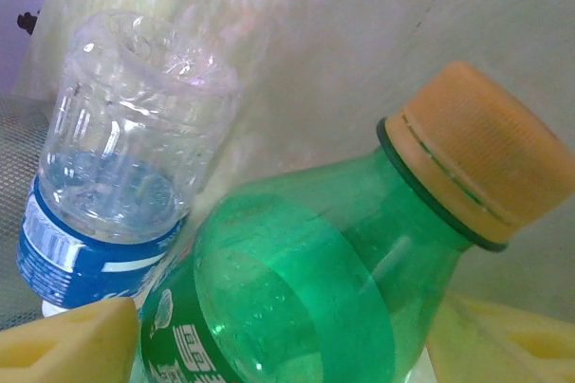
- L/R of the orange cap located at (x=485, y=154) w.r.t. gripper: right
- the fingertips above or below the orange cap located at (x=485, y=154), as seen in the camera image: below
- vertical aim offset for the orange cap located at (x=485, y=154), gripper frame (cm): up: 4.8
